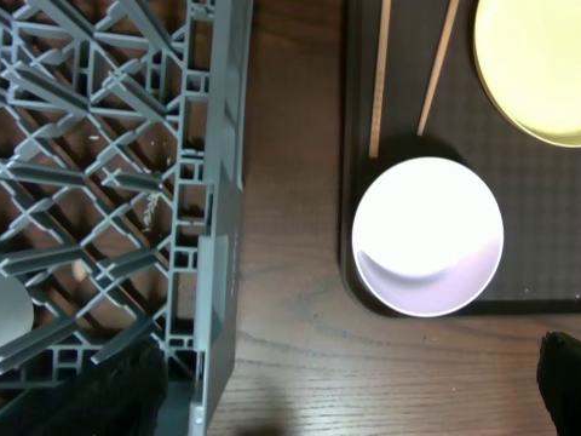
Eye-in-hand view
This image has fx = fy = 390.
Cropping away the half of the image without the yellow plate @ (567, 52), which half would be kept, right or left?
right
If the robot turns its camera a little to the left, does the grey dish rack @ (91, 78) move toward the middle of the view?
yes
